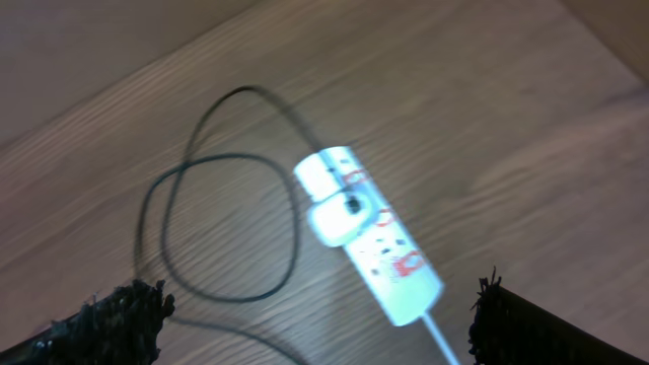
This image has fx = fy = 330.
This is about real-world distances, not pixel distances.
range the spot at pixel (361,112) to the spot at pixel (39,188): 17.4 inches
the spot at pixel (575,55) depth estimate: 16.0 inches
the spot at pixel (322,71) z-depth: 17.3 inches
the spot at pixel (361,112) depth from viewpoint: 16.5 inches
